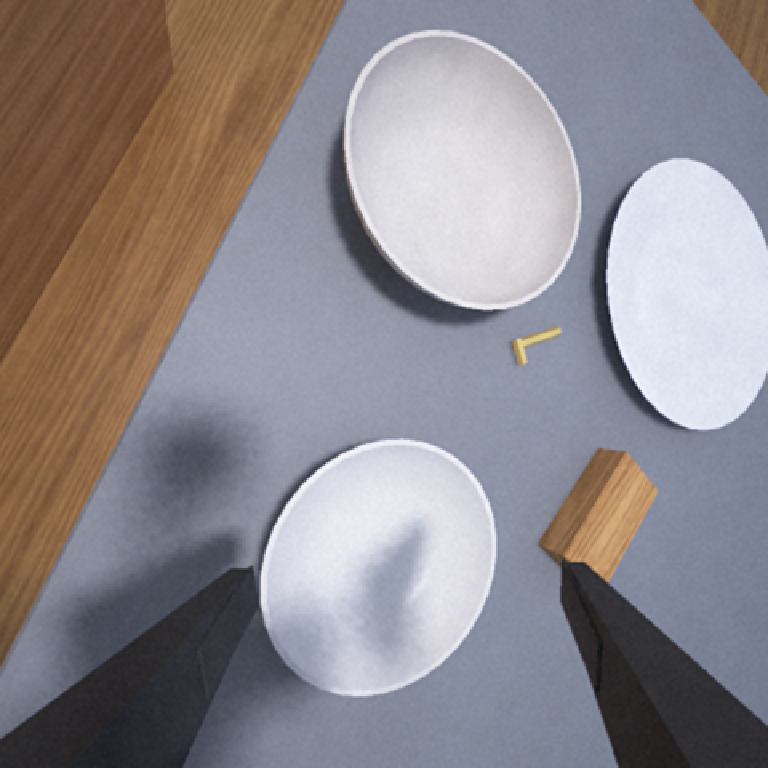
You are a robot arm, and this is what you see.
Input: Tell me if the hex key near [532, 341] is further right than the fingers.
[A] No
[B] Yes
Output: [B] Yes
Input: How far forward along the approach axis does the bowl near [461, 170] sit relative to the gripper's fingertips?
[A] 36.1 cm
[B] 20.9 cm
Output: [B] 20.9 cm
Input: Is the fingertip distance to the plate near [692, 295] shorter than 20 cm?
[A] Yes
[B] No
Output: [B] No
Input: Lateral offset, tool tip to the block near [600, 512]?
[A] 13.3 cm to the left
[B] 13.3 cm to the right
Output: [B] 13.3 cm to the right
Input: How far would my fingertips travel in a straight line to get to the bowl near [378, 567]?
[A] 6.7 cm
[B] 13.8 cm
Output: [B] 13.8 cm
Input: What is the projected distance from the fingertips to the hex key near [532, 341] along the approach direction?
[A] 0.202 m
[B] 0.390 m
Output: [A] 0.202 m
